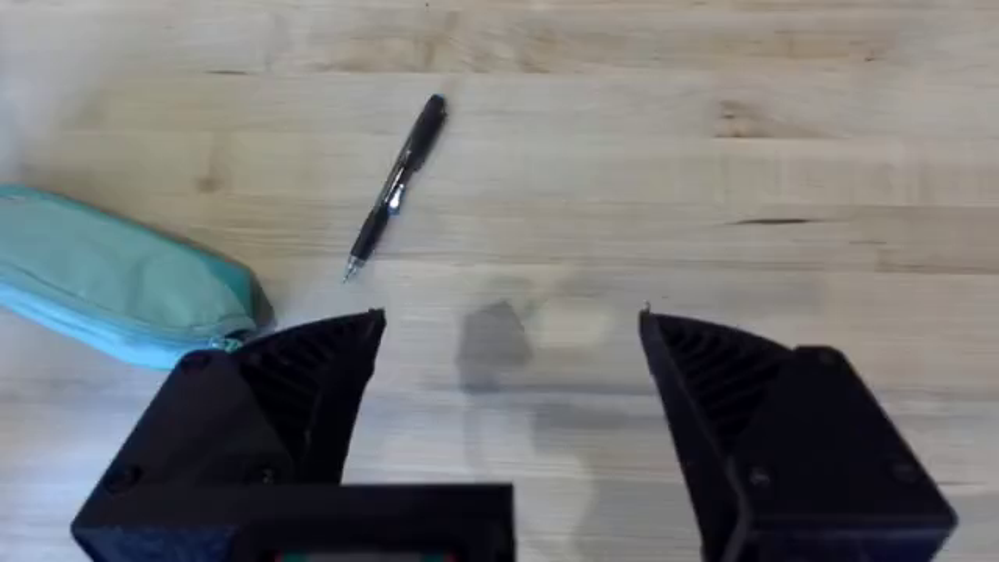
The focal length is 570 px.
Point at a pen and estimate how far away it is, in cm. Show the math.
Pixel: (395, 183)
Opposite edges: (352, 275), (443, 96)
Size in pixels = √((443 - 352)² + (275 - 96)²) = 201 px
Real size ≈ 14.2 cm
Depth = focal length × real size / size in pixels = 570 × 14.2 / 201 = 40.3 cm
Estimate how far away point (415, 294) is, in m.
0.404
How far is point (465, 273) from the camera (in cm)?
40.3
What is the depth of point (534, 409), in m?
0.395
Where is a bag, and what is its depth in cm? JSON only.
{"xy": [125, 281], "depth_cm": 33.8}
